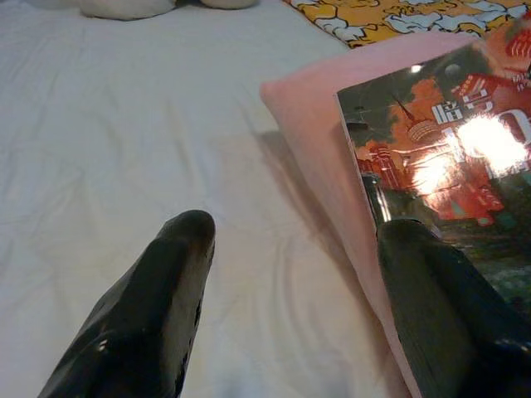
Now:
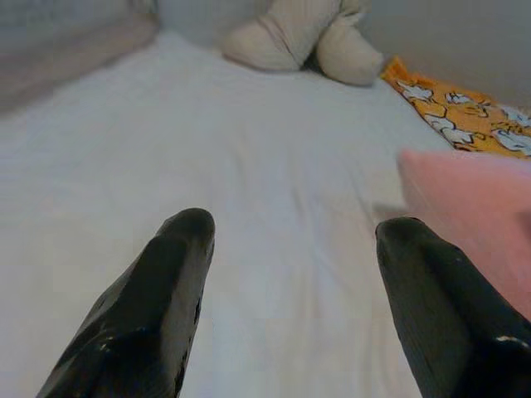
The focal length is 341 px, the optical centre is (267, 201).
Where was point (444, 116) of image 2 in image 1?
[335, 16]
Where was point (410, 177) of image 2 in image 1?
[283, 95]
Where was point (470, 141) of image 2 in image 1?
[362, 35]
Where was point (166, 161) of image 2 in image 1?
[24, 159]
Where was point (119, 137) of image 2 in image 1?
out of view
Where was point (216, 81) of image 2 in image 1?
[77, 47]
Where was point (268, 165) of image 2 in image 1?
[148, 126]
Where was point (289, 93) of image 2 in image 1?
[166, 37]
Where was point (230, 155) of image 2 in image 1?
[102, 129]
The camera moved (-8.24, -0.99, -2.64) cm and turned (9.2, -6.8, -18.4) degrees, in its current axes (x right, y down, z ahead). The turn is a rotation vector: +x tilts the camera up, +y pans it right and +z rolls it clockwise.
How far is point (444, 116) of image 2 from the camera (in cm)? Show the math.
Match in image 1: (335, 16)
Lens distortion: small
Without the rotation = (335, 16) rotated by (-9.2, 6.8, 18.4) degrees = (418, 111)
Parallax in x = 418 − 444 = -26 px
Pixels from centre = 418 − 267 = 151 px
Depth = (focal length × move right − pixels from centre × move ahead) / parallax = (341 × (-8.24) − 151 × (-2.64)) / (-26) = (-2809.84 − (-398.64)) / (-26) = -2411.2 / (-26) = 92.7 cm
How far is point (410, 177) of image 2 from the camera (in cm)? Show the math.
Match in image 1: (283, 95)
Lens distortion: small
Without the rotation = (283, 95) rotated by (-9.2, 6.8, 18.4) degrees = (346, 167)
Parallax in x = 346 − 410 = -64 px
Pixels from centre = 346 − 267 = 79 px
Depth = (focal length × move right − pixels from centre × move ahead) / parallax = (341 × (-8.24) − 79 × (-2.64)) / (-64) = (-2809.84 − (-208.56)) / (-64) = -2601.28 / (-64) = 40.6 cm
